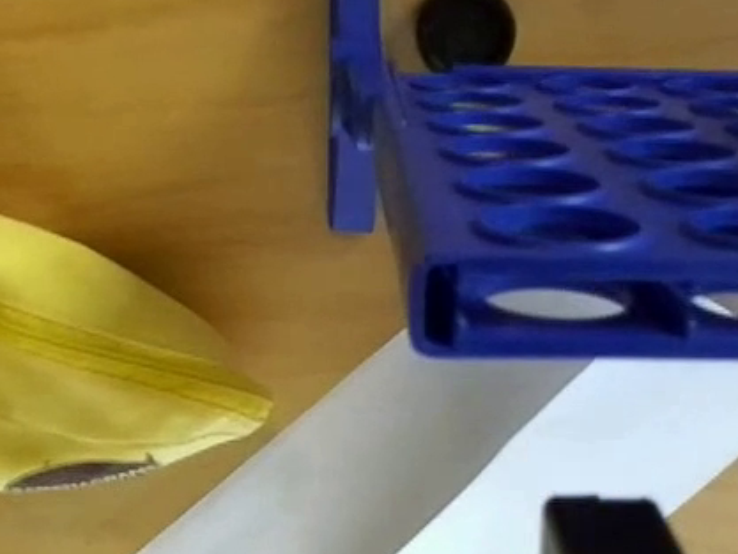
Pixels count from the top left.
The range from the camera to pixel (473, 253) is 20 centimetres.
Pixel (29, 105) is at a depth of 42 centimetres.
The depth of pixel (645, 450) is 46 centimetres.
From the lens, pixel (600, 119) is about 30 centimetres away.
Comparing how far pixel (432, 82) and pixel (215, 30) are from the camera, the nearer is pixel (432, 82).
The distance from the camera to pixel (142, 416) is 41 centimetres.
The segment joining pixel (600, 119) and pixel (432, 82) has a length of 6 centimetres.
